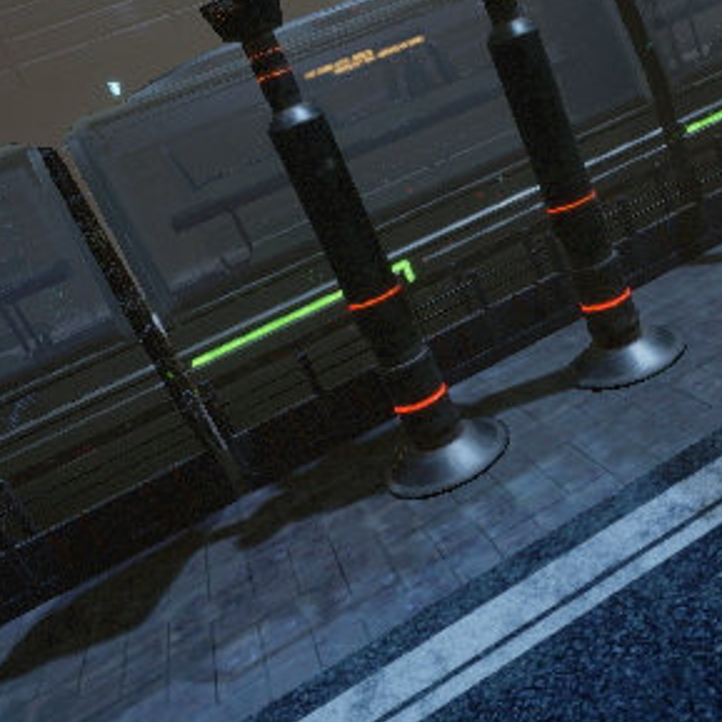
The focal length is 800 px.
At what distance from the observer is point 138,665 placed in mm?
7998

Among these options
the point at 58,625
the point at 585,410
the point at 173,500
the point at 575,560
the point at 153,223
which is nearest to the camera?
the point at 575,560

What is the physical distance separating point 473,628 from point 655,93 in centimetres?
957

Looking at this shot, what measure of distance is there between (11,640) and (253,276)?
6309 millimetres

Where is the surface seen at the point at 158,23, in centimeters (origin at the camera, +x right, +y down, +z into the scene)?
(-757, -1326, 3233)

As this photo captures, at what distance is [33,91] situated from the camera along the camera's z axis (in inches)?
1274

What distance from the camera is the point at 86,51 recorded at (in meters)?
32.1

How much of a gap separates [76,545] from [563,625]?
6.38 m

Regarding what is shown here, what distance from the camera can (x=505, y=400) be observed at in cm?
949

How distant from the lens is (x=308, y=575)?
8.01m

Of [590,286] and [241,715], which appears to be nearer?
[241,715]

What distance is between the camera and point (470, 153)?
11593 mm

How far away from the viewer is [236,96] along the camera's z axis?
110 ft

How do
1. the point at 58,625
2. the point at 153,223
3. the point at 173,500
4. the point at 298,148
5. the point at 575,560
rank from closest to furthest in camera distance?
the point at 575,560 → the point at 298,148 → the point at 58,625 → the point at 173,500 → the point at 153,223

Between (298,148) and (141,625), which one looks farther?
(141,625)

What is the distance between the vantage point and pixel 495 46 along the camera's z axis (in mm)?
7793

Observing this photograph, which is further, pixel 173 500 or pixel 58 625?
pixel 173 500

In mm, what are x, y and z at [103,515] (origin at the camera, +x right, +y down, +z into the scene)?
(-2825, 1735, 10131)

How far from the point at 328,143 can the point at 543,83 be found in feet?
7.51

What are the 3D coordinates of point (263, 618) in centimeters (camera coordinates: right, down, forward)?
(-79, 229, 771)

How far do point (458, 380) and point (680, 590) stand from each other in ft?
17.8

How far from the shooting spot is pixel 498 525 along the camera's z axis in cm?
724

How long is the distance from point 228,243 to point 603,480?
1222 centimetres
